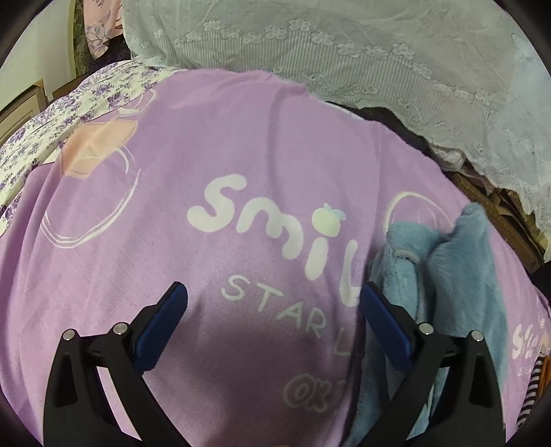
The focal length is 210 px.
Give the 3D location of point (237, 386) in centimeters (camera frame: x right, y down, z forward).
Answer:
(-2.3, 10.5, 10.8)

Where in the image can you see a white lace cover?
(362, 55)

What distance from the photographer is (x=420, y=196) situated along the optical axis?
0.885 feet

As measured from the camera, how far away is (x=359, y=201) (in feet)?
0.763

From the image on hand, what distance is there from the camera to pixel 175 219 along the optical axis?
0.174 metres

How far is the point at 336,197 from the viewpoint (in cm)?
22.7

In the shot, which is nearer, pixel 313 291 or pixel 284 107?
pixel 313 291

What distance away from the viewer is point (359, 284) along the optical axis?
0.177m

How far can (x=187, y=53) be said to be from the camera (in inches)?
15.90

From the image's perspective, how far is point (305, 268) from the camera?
6.73 inches

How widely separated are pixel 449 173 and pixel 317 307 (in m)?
0.533

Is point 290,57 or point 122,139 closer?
point 122,139

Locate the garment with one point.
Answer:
(455, 275)

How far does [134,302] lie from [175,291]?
0.063 m

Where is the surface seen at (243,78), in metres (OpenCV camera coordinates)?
(-0.059, -0.297, 0.347)

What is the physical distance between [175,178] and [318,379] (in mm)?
226

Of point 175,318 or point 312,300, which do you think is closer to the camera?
point 175,318

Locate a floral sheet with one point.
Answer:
(52, 131)

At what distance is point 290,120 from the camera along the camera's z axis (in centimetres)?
28.9

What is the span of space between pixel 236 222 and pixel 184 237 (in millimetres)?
47
